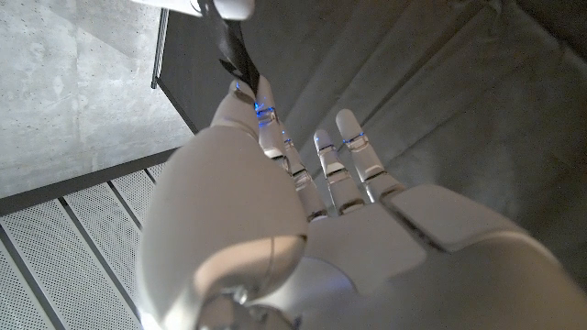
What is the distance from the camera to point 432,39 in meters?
0.39

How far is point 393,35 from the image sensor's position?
0.42 m

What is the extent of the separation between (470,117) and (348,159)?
0.24 m

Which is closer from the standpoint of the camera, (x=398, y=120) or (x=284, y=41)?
(x=398, y=120)

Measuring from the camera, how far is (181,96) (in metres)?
0.83

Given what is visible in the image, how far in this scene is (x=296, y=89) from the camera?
21.59 inches

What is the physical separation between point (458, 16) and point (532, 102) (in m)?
0.18

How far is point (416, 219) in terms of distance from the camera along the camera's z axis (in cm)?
6.3

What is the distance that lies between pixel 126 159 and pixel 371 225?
157.0cm

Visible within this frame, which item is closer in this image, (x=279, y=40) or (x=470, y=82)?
(x=470, y=82)

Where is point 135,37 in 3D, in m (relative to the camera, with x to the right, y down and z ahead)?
(-0.604, -0.481, 0.802)

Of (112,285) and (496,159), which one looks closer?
(496,159)

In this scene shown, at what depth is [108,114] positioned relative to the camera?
963mm

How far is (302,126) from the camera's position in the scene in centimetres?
56.7

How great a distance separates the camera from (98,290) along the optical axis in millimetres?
919

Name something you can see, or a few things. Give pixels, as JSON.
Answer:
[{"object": "thin dark velcro strap", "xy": [237, 50]}]

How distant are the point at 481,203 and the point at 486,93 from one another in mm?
192

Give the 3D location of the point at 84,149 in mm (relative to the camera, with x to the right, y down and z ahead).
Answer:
(-1011, -93, 1010)
